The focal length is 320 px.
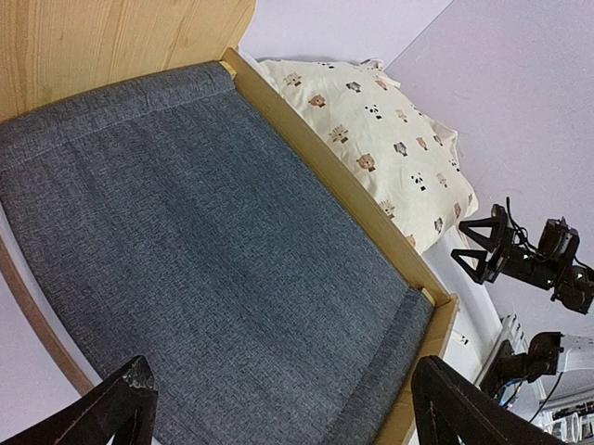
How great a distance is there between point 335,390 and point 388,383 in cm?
6.3

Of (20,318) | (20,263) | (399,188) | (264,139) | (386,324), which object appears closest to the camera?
(20,263)

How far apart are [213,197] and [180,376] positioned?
0.570ft

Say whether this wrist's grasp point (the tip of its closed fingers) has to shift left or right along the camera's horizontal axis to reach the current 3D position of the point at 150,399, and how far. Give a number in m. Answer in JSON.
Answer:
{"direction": "left", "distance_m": 0.048}

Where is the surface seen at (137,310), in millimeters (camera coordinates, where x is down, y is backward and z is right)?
(74, -224, -119)

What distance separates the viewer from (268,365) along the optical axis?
0.835ft

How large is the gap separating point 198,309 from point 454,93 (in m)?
0.777

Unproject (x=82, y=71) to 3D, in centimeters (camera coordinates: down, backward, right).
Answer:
(-14.7, -24.8, -20.8)

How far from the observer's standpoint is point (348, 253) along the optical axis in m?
0.373

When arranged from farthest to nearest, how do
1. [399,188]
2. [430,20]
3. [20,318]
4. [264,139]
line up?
[430,20], [399,188], [264,139], [20,318]

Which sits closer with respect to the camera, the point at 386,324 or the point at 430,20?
the point at 386,324

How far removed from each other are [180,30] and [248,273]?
0.932 feet

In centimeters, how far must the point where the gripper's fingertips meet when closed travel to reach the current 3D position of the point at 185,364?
16.5

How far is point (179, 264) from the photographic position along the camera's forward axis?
0.853 ft

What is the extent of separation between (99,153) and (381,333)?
0.357 meters

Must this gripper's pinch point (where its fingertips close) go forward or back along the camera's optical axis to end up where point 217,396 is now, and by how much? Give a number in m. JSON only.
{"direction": "forward", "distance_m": 0.128}

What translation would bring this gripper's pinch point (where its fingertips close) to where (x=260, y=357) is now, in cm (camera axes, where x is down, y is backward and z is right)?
(6.9, -16.1, -2.4)

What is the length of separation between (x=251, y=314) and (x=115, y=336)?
0.397ft

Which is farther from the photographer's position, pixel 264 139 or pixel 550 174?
pixel 550 174

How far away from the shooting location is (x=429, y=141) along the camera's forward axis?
59.3 cm

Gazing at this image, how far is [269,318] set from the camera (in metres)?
0.281

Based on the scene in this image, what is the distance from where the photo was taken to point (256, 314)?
276 millimetres

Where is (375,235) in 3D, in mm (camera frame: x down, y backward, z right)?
(24, -403, 115)

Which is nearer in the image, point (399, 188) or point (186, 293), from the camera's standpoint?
point (186, 293)

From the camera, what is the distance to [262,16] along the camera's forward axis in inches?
19.16

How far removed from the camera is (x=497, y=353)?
1.802 ft

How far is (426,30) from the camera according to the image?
701mm
